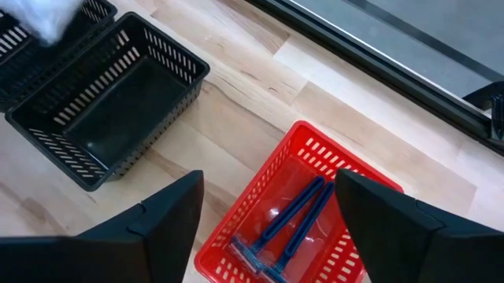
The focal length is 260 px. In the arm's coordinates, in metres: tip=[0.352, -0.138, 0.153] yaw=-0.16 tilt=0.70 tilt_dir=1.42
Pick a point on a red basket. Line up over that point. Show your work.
Red basket: at (309, 156)
Where the gripper would land: (262, 211)
Offset right in the image ~ 0.048 m
Offset up in the image ~ 0.054 m
Image right, in the arm's axes = (cos(yaw), sin(yaw)) = (cos(-0.16), sin(-0.16)) = (0.987, -0.159)
Image up, in the arm's axes = (-sin(yaw), cos(yaw)) = (0.159, 0.987)
Move = offset right * image right + offset up * image up = 0.048 * (0.987, -0.159) + 0.054 * (0.159, 0.987) = (0.056, 0.046) m
Goal = tip + move = (0.352, -0.138) + (0.056, 0.046) = (0.408, -0.092) m
Length of the move = sqrt(0.056**2 + 0.046**2) = 0.072 m
Lined up before moving (within 0.02 m)? 0.072 >= 0.02, so no
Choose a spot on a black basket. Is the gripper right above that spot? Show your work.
Black basket: at (93, 119)
Where the gripper would land: (262, 211)
Offset right in the image ~ -0.185 m
Offset up in the image ~ 0.095 m
Image right, in the arm's axes = (cos(yaw), sin(yaw)) = (cos(-0.16), sin(-0.16)) = (0.987, -0.159)
Image up, in the arm's axes = (-sin(yaw), cos(yaw)) = (0.159, 0.987)
Move = offset right * image right + offset up * image up = -0.185 * (0.987, -0.159) + 0.095 * (0.159, 0.987) = (-0.167, 0.123) m
Goal = tip + move = (0.352, -0.138) + (-0.167, 0.123) = (0.185, -0.015) m
Length of the move = sqrt((-0.167)**2 + 0.123**2) = 0.207 m
Lined up (within 0.02 m)? 0.207 >= 0.02, so no
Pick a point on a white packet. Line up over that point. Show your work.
White packet: at (44, 16)
Where the gripper would land: (262, 211)
Offset right in the image ~ -0.215 m
Offset up in the image ~ 0.178 m
Image right, in the arm's axes = (cos(yaw), sin(yaw)) = (cos(-0.16), sin(-0.16)) = (0.987, -0.159)
Image up, in the arm's axes = (-sin(yaw), cos(yaw)) = (0.159, 0.987)
Move = offset right * image right + offset up * image up = -0.215 * (0.987, -0.159) + 0.178 * (0.159, 0.987) = (-0.184, 0.210) m
Goal = tip + move = (0.352, -0.138) + (-0.184, 0.210) = (0.168, 0.072) m
Length of the move = sqrt((-0.184)**2 + 0.210**2) = 0.279 m
Lined up before moving (within 0.02 m)? 0.279 >= 0.02, so no
